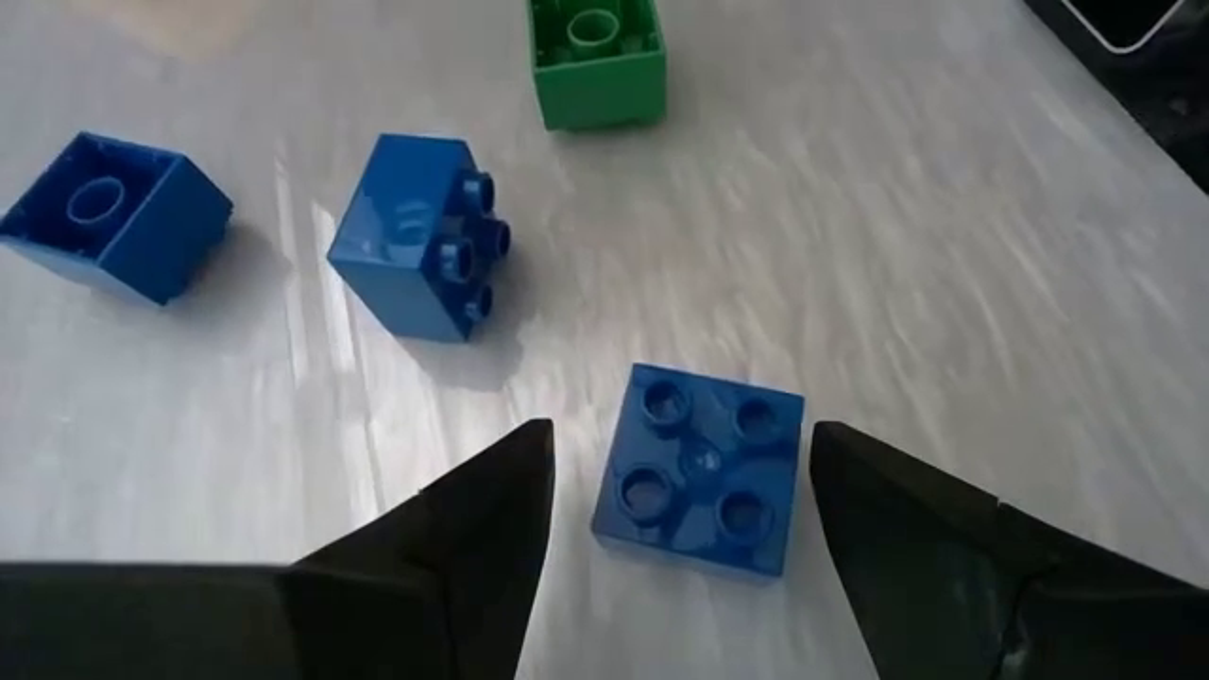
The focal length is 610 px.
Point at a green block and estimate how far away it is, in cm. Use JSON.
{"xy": [595, 55], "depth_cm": 15.0}
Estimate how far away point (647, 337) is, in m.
0.14
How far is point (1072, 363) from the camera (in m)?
0.13
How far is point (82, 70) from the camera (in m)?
0.20
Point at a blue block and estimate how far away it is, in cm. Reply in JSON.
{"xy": [699, 471], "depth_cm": 10.7}
